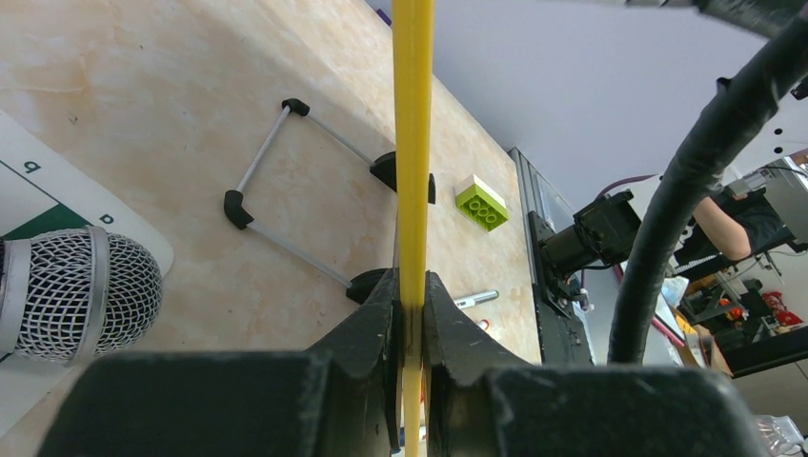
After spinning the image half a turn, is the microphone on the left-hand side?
No
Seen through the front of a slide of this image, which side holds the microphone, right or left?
Left
